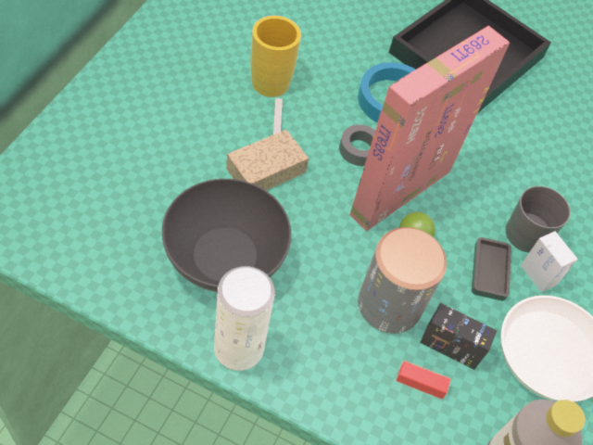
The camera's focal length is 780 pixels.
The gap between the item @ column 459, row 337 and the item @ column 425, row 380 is 1.3 inches.
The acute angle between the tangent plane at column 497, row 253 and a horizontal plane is 0°.
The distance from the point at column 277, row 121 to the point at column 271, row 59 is 3.1 inches.
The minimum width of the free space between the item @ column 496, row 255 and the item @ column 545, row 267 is 0.6 inches.
